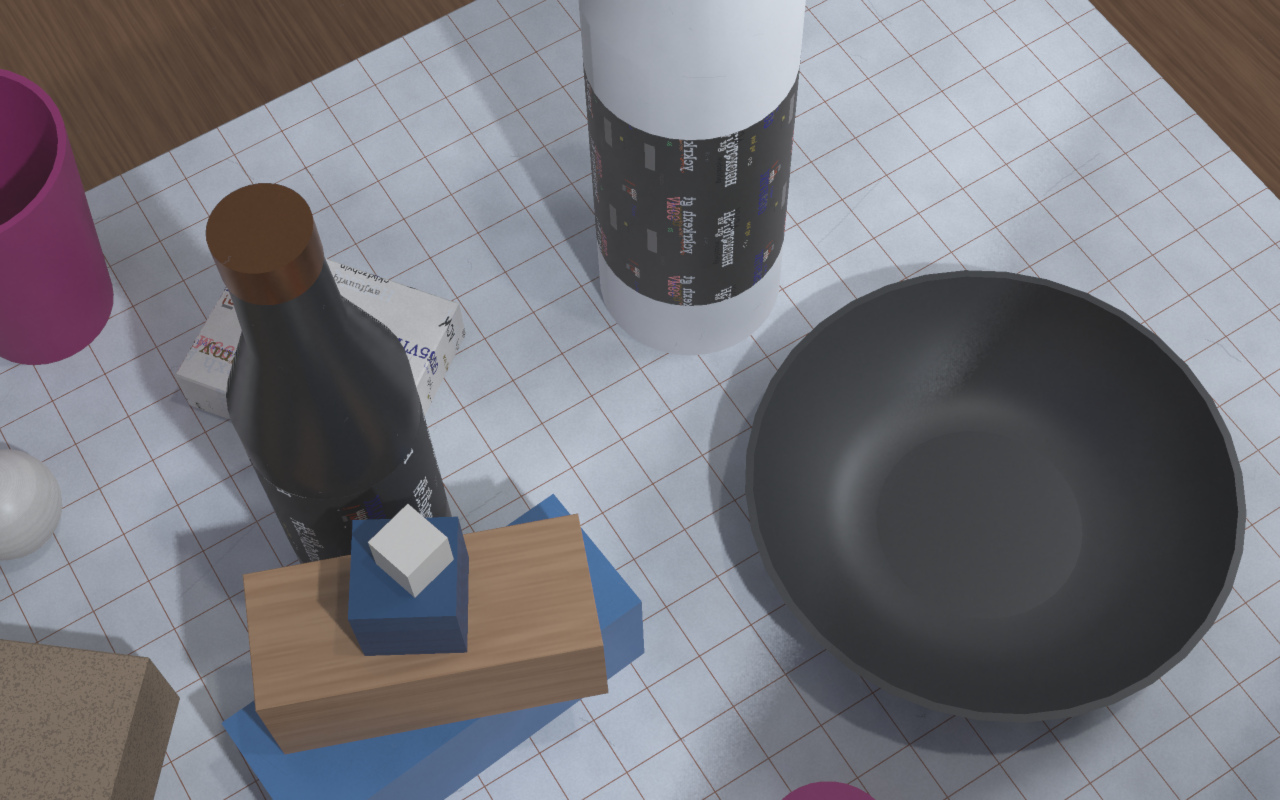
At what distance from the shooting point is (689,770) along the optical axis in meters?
0.67

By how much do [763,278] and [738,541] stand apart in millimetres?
104

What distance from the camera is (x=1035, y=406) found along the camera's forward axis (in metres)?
0.72

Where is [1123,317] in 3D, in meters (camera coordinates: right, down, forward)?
(0.188, -0.032, 0.703)

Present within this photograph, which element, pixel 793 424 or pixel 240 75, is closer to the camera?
pixel 793 424

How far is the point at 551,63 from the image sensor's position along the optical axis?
817 millimetres

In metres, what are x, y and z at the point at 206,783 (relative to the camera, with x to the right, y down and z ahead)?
(-0.160, 0.141, 0.667)

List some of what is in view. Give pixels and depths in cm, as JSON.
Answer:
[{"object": "block", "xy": [384, 695], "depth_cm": 58.3}, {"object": "bottle", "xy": [316, 381], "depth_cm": 54.8}]

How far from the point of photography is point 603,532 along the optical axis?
71.0 cm

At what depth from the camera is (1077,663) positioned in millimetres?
664

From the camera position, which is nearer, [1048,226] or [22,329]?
[22,329]

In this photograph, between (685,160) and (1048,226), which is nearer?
(685,160)

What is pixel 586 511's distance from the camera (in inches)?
28.13

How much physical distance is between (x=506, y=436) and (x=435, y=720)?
0.15m

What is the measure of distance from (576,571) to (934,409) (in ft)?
0.66

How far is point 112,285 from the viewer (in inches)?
30.22

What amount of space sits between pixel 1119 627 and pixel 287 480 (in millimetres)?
310

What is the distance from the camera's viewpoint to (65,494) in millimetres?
723
